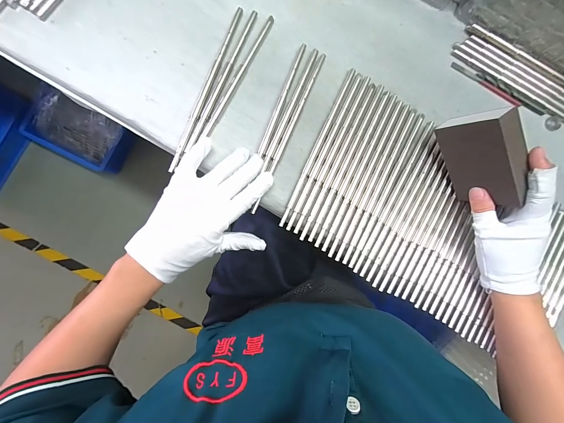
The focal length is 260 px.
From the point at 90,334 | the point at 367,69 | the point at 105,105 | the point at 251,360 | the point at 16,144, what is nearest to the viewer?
the point at 251,360

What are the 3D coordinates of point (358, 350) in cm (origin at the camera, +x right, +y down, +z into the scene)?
(6.4, 11.6, 21.4)

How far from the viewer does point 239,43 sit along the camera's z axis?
1.006 feet

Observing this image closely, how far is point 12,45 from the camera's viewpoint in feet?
0.927

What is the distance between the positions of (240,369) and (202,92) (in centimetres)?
28.7

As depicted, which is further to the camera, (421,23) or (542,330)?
(421,23)

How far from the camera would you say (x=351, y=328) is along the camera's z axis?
0.754 ft

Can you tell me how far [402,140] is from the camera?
0.322 metres

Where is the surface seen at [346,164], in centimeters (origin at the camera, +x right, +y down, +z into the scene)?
(7.9, -5.8, 31.3)

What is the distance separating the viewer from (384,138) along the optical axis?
31.9 cm

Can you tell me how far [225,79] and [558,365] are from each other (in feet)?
1.547

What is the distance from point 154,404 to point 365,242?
254 mm

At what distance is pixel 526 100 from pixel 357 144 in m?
0.239

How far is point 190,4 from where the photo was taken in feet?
1.003

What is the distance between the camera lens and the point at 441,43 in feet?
1.102

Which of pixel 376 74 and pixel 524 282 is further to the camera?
pixel 376 74

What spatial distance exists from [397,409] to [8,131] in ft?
4.120

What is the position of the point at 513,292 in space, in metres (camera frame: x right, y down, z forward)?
(0.245, 0.086, 0.272)

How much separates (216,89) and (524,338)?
434mm

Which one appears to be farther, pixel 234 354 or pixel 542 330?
pixel 542 330

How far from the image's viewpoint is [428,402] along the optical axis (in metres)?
0.176

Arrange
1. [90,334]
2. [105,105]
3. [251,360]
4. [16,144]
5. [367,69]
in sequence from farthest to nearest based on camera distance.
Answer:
1. [16,144]
2. [367,69]
3. [105,105]
4. [90,334]
5. [251,360]

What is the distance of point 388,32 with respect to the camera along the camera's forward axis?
1.078 ft
